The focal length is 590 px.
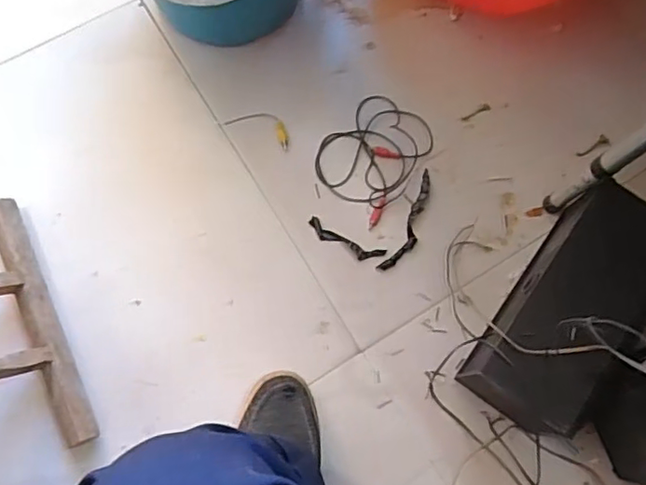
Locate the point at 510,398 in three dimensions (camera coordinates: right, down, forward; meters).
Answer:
(0.215, 0.179, 0.669)

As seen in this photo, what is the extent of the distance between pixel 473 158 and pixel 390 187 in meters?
0.130

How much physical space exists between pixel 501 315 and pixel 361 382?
19.0 cm

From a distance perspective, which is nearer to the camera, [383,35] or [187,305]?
[187,305]

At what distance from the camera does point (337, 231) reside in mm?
772

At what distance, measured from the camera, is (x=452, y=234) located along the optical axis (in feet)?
2.515

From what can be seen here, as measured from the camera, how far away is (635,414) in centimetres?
63.1

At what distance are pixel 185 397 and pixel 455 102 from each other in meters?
0.537

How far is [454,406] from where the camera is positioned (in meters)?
0.695

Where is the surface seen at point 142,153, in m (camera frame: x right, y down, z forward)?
(-0.241, -0.119, 0.796)

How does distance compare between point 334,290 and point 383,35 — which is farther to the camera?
point 383,35

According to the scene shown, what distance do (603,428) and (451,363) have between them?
192 millimetres

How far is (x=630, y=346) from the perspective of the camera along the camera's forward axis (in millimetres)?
660

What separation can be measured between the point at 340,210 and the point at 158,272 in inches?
9.71

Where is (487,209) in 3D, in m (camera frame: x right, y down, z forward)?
(0.221, -0.044, 0.780)

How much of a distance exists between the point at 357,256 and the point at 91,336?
34.2cm

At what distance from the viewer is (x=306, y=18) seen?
856mm

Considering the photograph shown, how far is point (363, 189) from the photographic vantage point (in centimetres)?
78.5

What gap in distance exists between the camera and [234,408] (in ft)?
2.358

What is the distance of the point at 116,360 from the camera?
0.724 m

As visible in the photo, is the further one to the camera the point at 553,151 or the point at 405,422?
the point at 553,151
